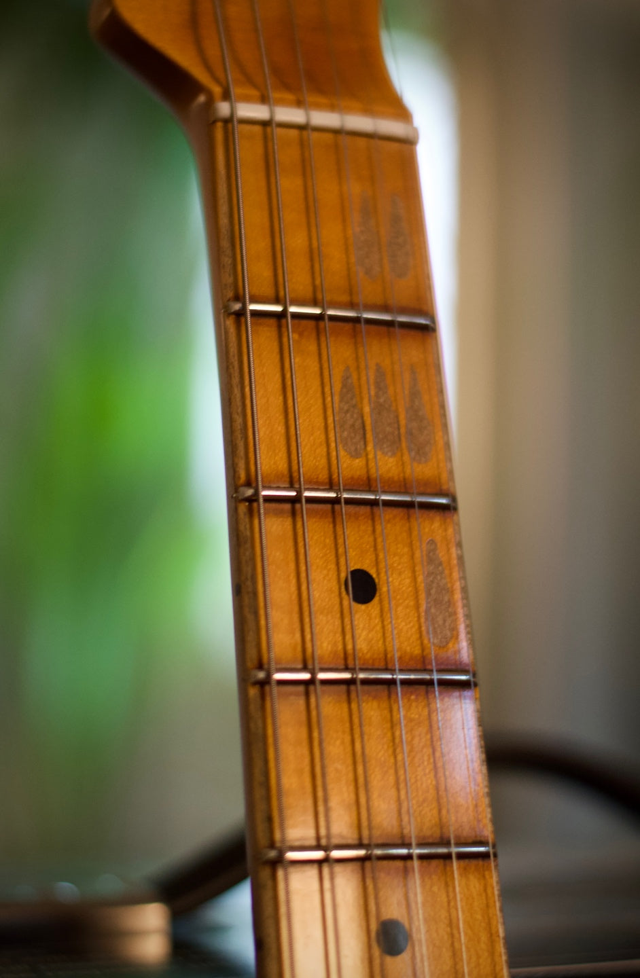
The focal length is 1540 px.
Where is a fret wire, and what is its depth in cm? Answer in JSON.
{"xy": [379, 852], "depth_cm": 26.4}
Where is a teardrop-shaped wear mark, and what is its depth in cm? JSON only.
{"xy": [439, 600], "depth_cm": 28.7}
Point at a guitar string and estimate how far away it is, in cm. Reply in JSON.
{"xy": [414, 482], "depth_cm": 29.4}
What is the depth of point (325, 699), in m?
0.272
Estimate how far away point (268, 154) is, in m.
0.301
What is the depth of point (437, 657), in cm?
28.4
